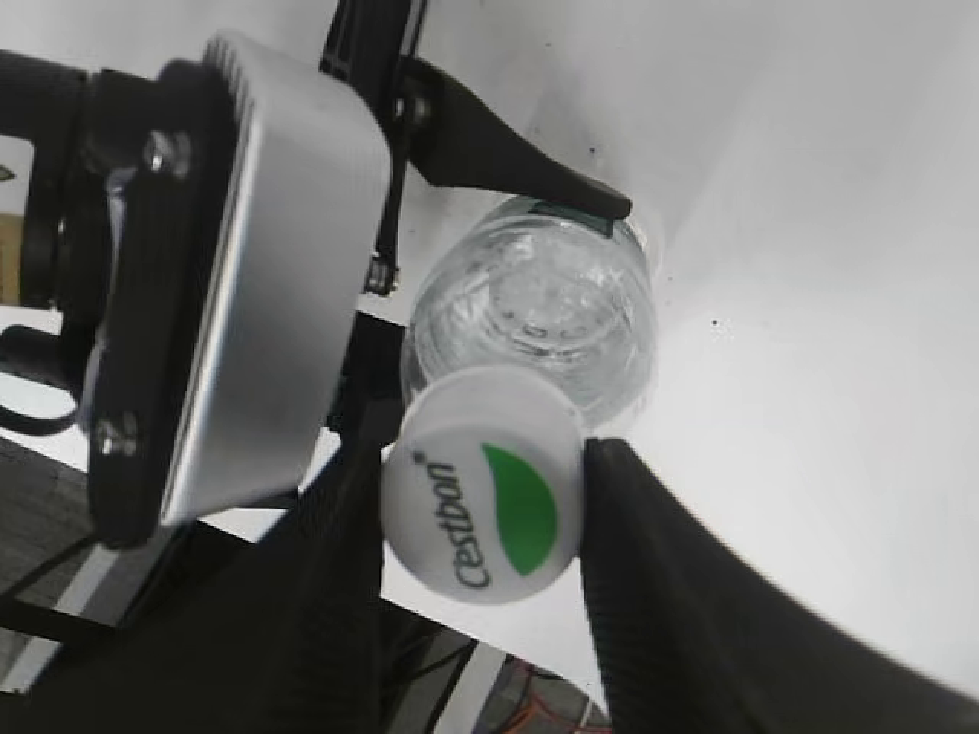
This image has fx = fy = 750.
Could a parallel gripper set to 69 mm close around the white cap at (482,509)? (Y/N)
Y
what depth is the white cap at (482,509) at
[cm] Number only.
10.6
